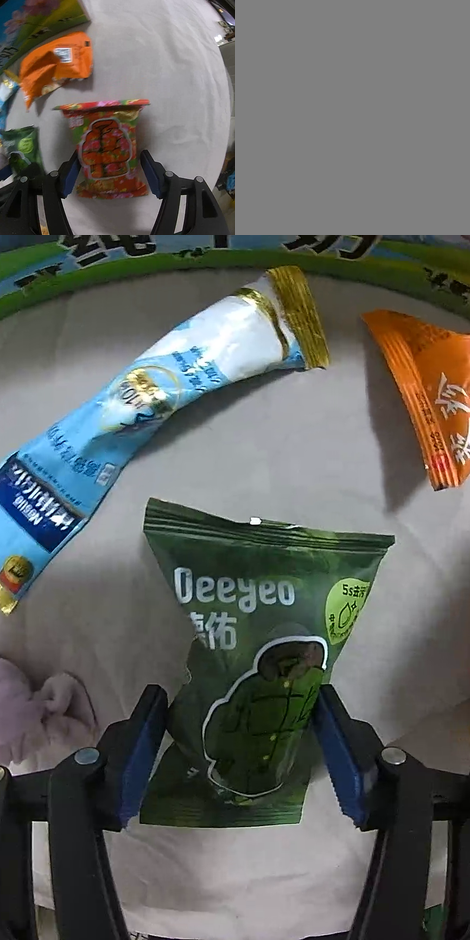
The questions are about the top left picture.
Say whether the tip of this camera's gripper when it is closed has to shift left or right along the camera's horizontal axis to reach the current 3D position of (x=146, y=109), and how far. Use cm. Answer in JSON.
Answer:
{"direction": "right", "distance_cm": 3.3}

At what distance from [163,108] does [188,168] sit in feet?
0.283

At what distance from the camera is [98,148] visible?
8.5 cm

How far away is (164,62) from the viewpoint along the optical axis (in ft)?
0.332

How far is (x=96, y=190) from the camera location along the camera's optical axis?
89 mm

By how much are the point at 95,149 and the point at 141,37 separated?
0.124 m

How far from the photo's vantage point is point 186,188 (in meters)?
0.054

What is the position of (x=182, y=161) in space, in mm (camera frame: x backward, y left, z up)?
(-110, -78, -51)

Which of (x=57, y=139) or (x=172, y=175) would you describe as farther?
(x=57, y=139)

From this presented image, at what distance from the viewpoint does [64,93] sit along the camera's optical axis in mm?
109

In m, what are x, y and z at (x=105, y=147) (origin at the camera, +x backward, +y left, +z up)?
(-0.085, 0.009, -0.023)

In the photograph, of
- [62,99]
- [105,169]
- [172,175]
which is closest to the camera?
[172,175]

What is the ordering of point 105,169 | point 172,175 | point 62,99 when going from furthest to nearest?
point 62,99, point 105,169, point 172,175

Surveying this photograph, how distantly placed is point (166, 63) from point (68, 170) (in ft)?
0.443

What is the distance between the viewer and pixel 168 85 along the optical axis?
10.3cm

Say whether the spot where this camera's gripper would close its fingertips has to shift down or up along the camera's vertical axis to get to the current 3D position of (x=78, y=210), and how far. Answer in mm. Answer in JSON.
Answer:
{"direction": "down", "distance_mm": 109}

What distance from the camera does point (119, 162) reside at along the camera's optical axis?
8.7 centimetres

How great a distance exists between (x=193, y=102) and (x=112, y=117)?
0.308ft

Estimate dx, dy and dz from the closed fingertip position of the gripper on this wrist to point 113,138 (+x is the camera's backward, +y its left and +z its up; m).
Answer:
(0.043, -0.002, 0.023)

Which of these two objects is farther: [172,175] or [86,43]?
[86,43]

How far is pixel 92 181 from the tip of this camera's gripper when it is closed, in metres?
0.047

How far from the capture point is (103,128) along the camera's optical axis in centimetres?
8.3

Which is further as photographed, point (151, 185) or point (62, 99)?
point (62, 99)

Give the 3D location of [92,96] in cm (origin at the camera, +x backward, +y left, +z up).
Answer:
(-10.7, 2.4, 2.1)

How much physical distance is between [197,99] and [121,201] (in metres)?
0.157

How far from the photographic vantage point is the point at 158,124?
0.108 metres

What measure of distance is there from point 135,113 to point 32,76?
115mm
